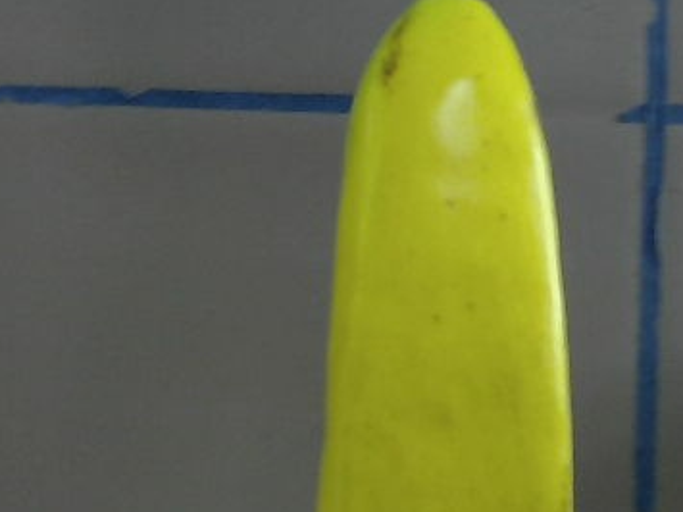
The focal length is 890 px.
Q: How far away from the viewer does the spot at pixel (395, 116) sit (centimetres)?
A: 12.7 cm
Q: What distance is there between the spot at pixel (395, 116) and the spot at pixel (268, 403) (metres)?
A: 0.340 m
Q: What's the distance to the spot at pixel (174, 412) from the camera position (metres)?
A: 0.455 m
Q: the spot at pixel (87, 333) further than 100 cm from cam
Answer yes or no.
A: no
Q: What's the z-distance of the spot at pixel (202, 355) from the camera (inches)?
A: 17.9 in
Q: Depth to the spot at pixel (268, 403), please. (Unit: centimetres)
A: 45.0 cm
